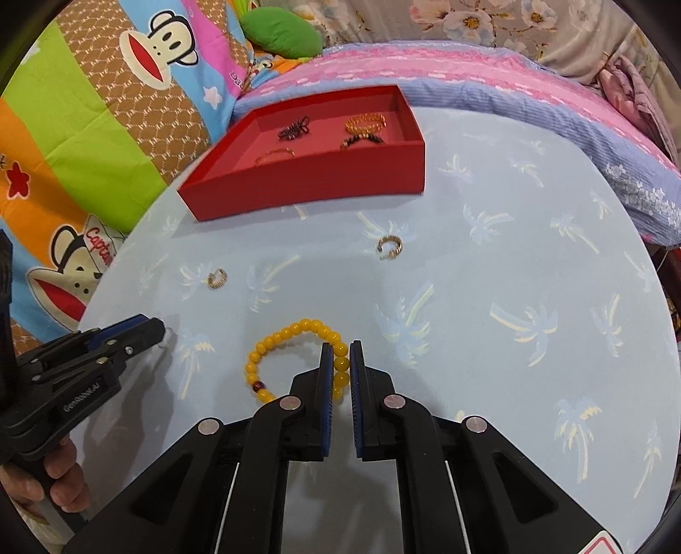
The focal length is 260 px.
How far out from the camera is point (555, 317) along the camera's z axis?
13.1cm

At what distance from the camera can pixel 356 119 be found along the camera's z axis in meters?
0.33

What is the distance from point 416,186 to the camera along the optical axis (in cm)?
20.7

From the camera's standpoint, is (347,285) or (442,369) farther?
(347,285)

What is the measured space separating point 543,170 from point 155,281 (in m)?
0.44

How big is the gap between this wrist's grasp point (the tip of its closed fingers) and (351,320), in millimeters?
36

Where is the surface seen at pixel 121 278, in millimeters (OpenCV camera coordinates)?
(-271, -10, 242)

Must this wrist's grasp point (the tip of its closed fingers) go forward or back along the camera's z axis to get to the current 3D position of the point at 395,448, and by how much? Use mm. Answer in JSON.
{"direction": "back", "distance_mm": 68}

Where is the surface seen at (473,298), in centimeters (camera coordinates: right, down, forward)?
(8.3, 0.7, 15.3)

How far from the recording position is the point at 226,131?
0.47 metres

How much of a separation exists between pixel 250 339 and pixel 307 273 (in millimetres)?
61

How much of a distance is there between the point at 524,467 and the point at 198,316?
21.6cm

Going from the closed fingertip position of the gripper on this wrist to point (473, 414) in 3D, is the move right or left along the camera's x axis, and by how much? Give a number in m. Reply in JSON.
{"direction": "right", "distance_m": 0.069}

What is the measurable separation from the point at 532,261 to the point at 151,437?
31.1 centimetres

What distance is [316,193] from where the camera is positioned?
22.3 cm

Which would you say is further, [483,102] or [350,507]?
[483,102]

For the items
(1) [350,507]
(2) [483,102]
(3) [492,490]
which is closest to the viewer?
(3) [492,490]

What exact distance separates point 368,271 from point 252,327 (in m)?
0.09

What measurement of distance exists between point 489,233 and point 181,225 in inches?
12.59

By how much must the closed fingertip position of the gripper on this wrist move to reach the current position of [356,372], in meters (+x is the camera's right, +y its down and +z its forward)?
(0.004, -0.005, -0.037)

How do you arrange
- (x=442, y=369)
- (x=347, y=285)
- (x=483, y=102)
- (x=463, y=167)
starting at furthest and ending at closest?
(x=483, y=102) > (x=463, y=167) > (x=347, y=285) > (x=442, y=369)

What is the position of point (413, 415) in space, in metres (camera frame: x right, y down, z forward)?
(0.020, 0.036, 0.066)

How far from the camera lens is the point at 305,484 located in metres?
0.11

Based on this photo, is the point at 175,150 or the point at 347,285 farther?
the point at 175,150

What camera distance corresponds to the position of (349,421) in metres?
0.13

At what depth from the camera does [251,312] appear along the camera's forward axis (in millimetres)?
180

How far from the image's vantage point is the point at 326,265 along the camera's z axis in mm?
190
